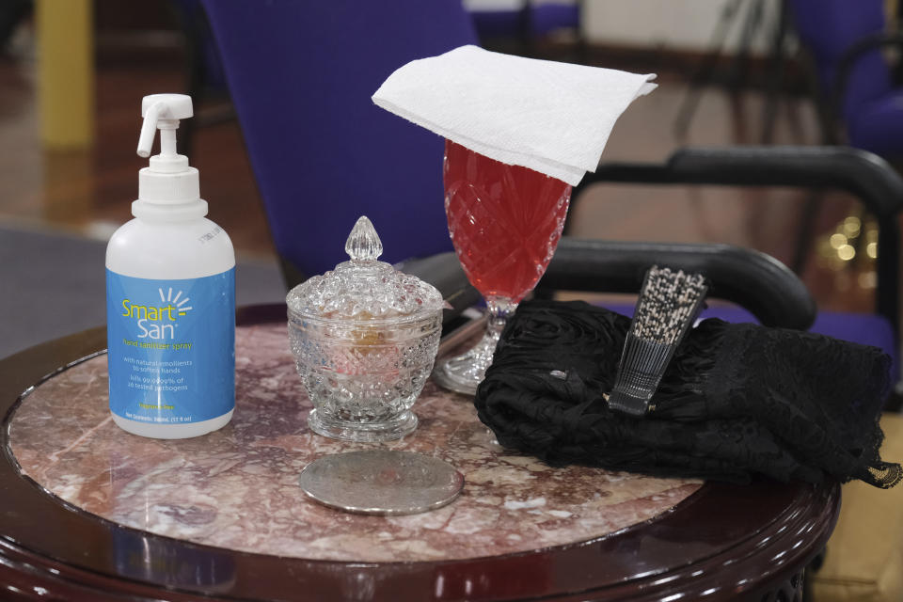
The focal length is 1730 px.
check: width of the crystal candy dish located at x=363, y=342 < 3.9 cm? No
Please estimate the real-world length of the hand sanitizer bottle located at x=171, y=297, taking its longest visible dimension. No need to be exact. 20 cm
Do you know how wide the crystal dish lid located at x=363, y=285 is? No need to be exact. 9 cm
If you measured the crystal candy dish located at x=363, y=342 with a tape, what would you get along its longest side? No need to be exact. 13 cm
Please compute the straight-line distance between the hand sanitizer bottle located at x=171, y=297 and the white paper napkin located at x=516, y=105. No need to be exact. 24 cm
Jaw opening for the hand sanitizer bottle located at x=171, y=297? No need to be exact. 7 cm
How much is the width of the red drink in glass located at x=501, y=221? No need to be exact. 8 cm
